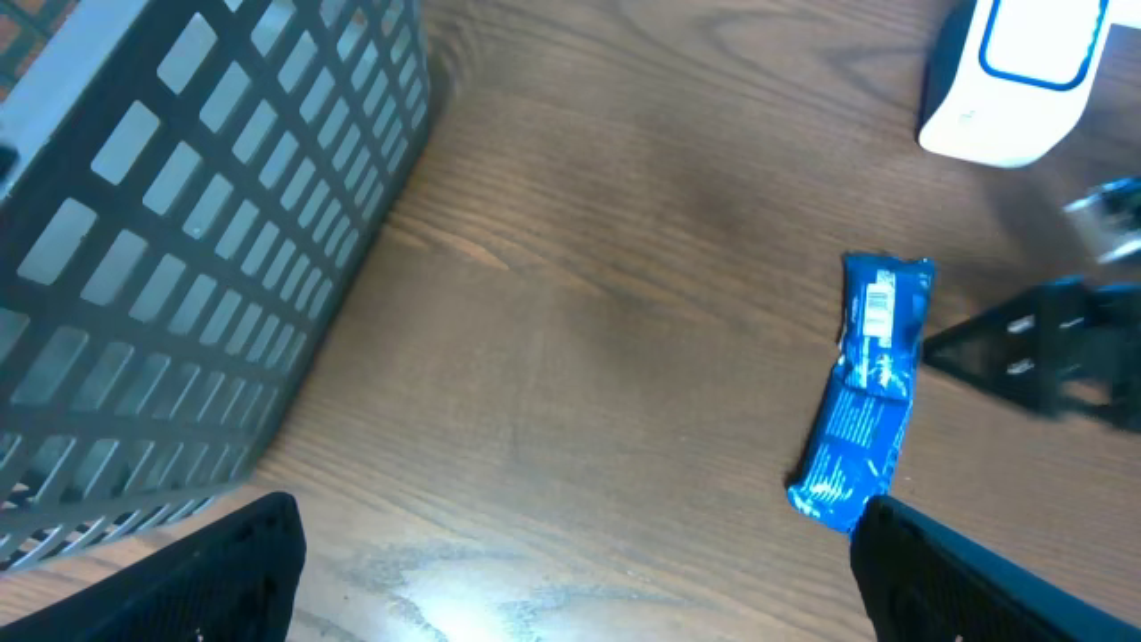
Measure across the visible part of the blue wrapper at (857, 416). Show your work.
True span ≈ 18.8 cm
Edge pixels: (831, 526), (896, 260)
Span in pixels = √((896 - 831)² + (526 - 260)²) = 274 px
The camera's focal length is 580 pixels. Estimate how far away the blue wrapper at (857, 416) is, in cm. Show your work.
Depth = focal length · true span / span in pixels = 580 · 18.8 / 274 = 39.8 cm
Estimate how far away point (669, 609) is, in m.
0.36
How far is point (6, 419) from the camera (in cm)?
17.6
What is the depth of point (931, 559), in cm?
7.5
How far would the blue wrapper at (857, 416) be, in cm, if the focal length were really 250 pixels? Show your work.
Depth = focal length · true span / span in pixels = 250 · 18.8 / 274 = 17.2 cm
